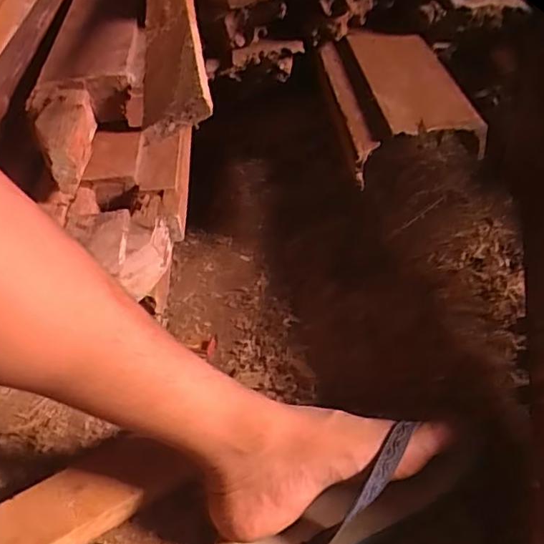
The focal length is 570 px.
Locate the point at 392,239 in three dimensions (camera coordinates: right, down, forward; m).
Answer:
(0.162, -0.044, 0.767)

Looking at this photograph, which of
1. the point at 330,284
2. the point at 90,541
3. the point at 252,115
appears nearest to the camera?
the point at 90,541

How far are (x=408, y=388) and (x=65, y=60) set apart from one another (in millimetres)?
543

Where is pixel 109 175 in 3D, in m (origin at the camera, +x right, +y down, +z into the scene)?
(-0.150, -0.089, 0.526)

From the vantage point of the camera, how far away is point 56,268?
338 mm

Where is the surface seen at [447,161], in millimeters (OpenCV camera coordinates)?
(275, -174, 893)

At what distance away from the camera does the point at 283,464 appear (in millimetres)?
434

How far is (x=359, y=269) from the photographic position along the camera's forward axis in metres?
0.720

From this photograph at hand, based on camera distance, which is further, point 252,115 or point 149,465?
point 252,115

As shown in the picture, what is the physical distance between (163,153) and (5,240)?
11.50 inches

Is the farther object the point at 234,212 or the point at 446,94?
the point at 234,212

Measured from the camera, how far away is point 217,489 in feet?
1.438

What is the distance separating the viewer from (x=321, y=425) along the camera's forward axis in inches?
17.81

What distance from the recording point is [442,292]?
674 millimetres

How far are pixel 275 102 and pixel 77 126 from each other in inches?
14.89

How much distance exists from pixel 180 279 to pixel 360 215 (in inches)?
10.59

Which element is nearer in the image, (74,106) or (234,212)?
(74,106)

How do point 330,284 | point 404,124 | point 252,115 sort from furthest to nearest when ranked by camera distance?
point 252,115 > point 330,284 > point 404,124

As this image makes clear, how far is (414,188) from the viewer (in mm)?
843

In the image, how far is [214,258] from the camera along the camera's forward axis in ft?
2.484

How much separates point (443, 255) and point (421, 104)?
208mm

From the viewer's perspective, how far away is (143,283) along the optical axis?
18.57 inches

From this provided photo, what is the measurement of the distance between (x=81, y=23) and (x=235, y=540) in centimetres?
61.4
